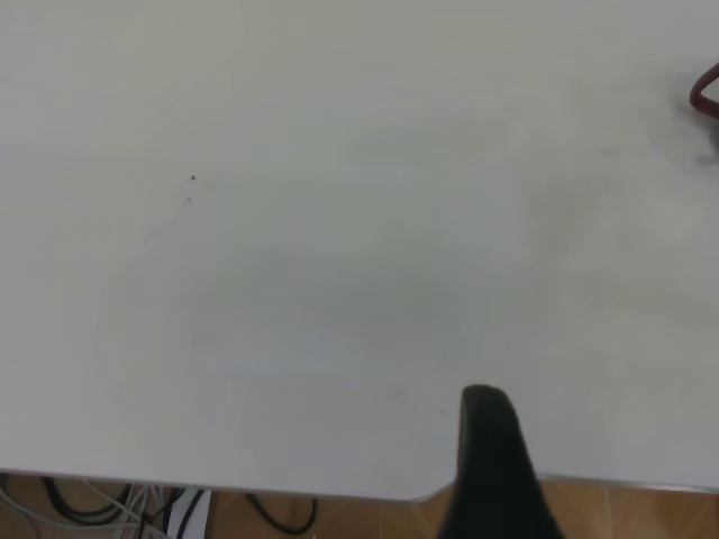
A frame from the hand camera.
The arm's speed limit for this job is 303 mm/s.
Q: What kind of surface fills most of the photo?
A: A plain white tabletop
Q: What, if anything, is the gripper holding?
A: Nothing can be seen in the gripper's grasp.
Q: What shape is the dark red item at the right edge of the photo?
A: The part in view is a thin, curved loop.
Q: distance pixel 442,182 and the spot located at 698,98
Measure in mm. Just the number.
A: 233
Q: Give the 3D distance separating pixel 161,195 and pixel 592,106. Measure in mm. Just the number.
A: 382
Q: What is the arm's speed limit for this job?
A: 303 mm/s
